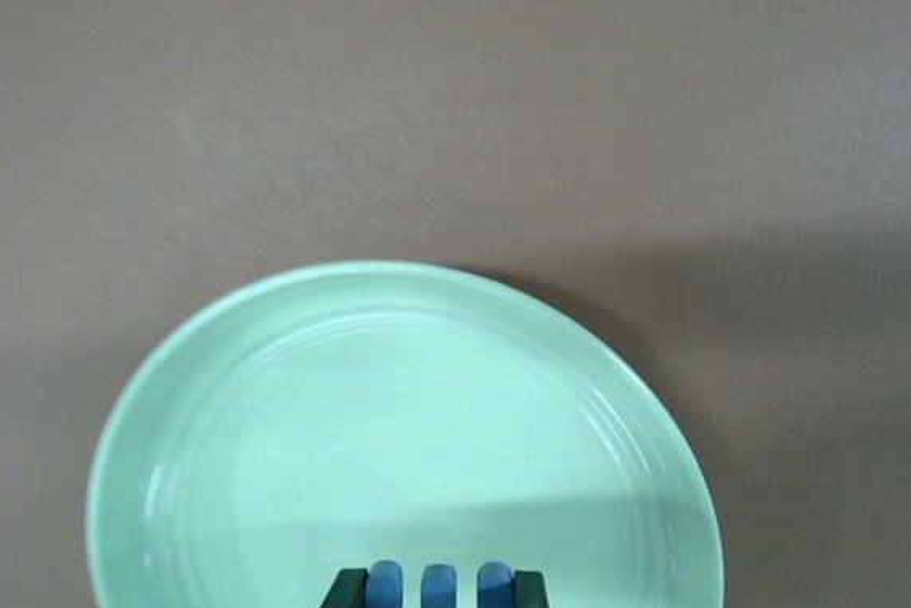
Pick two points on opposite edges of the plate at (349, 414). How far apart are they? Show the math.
Physical span: about 17.9 cm
Edges: (94, 466), (698, 468)
Apparent span = sqrt((698 - 94)^2 + (468 - 466)^2) = 604 px
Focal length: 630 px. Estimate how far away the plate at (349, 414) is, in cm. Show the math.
Depth = focal length * physical span / apparent span = 630 * 17.9 / 604 = 18.7 cm
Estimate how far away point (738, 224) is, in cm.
17.9
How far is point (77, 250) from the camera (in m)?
0.204
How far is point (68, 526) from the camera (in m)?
0.231
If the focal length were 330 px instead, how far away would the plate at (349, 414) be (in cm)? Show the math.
Depth = focal length * physical span / apparent span = 330 * 17.9 / 604 = 9.8 cm
